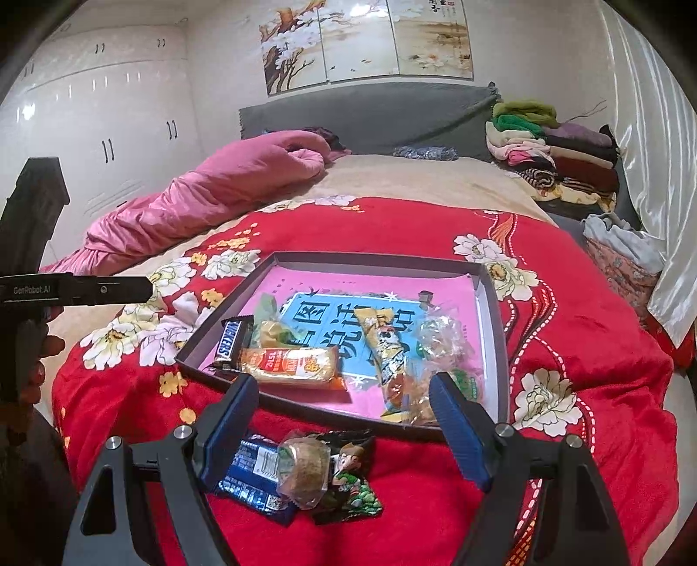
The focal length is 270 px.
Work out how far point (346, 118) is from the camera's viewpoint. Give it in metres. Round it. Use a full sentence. Looking through the camera, point (346, 118) is about 1.70 m away.
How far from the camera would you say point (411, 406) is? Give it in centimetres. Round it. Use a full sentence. The distance between the lens and point (411, 406) is 17 cm.
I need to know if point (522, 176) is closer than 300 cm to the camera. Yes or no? yes
